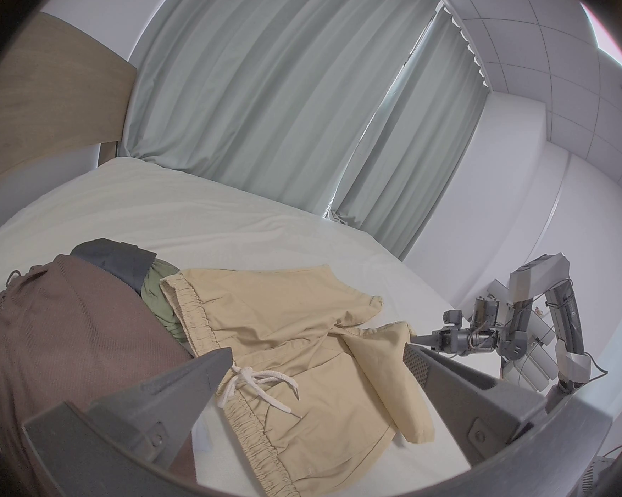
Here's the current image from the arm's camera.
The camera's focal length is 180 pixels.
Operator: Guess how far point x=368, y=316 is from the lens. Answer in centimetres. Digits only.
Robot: 40.9
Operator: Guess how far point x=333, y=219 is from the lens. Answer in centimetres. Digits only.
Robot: 152.9
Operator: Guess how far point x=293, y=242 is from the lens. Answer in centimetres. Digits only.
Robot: 69.5
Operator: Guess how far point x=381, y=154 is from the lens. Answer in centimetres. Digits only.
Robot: 130.7
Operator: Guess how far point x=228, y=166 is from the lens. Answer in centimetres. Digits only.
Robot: 98.8
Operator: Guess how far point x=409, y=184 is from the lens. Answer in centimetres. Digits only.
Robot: 164.0
